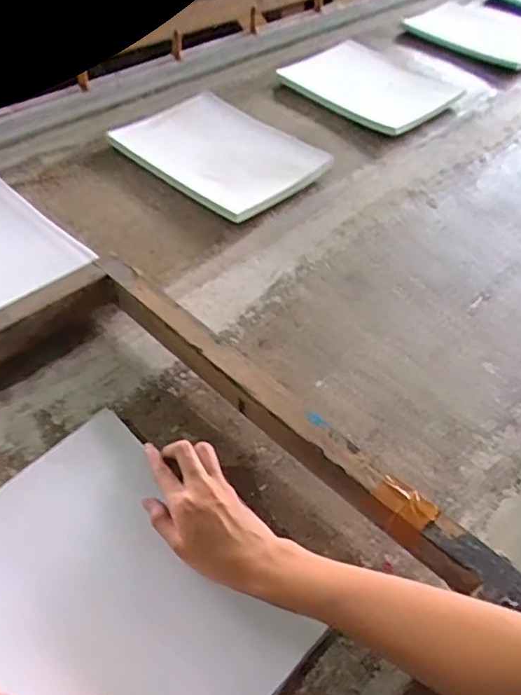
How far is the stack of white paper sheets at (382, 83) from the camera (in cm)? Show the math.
Edge pixels: (276, 71), (464, 91)
Physical size: about 32.7 cm
Apparent size = sqrt((464 - 276)^2 + (91 - 71)^2) = 189 px
Focal length: about 560 px
Depth = focal length * physical size / apparent size = 560 * 32.7 / 189 = 96.9 cm
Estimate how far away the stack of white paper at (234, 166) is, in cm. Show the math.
Edge pixels: (108, 132), (332, 161)
Physical size: about 32.6 cm
Apparent size = sqrt((332 - 108)^2 + (161 - 132)^2) = 226 px
Depth = focal length * physical size / apparent size = 560 * 32.6 / 226 = 80.8 cm
